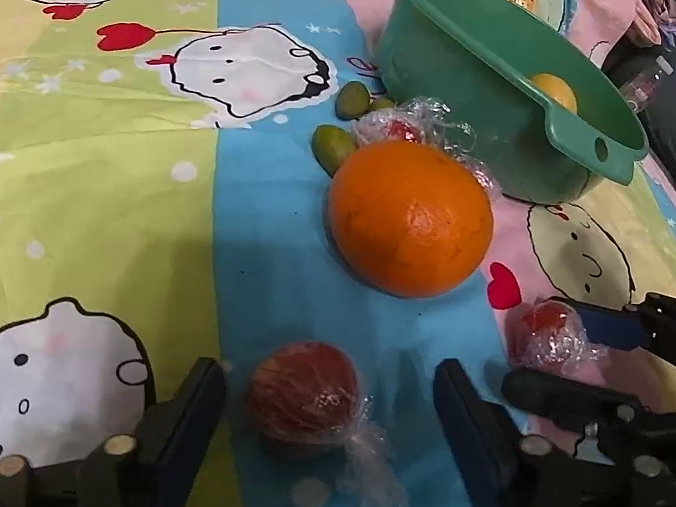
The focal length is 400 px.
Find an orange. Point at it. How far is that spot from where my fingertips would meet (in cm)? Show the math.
Where the fingertips would meet: at (335, 368), depth ~ 13.1 cm
Orange: at (408, 217), depth ~ 13.1 cm
Forward = object depth - fingertip depth = 13.1 - 13.1 = 0.0 cm
Right of the fingertips ~ 2.4 cm
Down from the fingertips ~ -5.0 cm
Straight-line distance = sqrt(forward**2 + right**2 + down**2) = sqrt(0.0**2 + 2.4**2 + (-5.0)**2) = 5.5 cm
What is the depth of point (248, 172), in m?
0.171
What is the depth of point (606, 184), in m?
0.295
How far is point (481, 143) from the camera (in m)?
0.192
